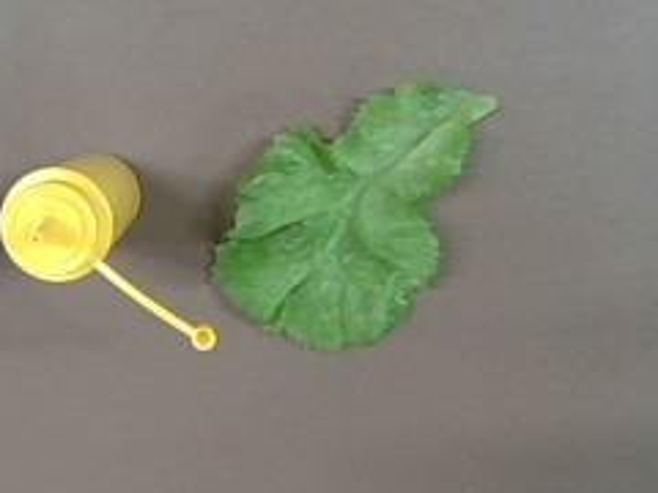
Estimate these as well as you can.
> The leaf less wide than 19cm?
yes
